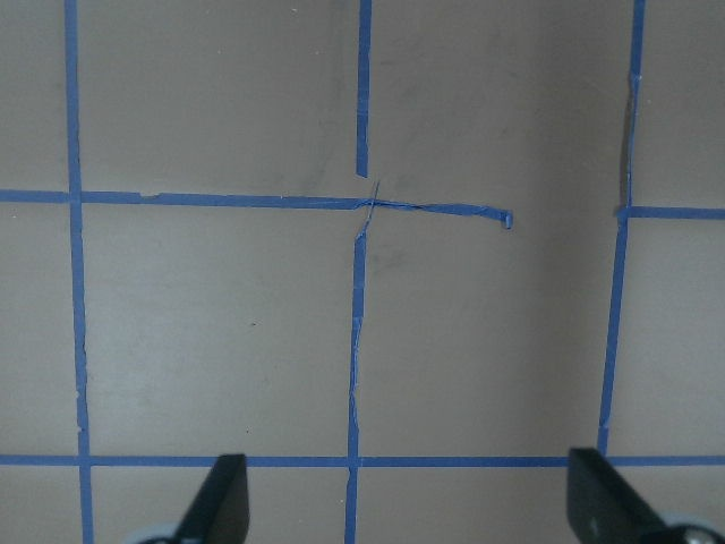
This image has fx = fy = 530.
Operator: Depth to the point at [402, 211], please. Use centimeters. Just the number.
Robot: 46.5
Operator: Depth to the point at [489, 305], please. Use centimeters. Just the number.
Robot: 48.1
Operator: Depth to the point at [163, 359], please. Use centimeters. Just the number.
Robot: 47.1
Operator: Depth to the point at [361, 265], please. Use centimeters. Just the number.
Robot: 46.9
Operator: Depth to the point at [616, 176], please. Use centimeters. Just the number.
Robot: 47.1
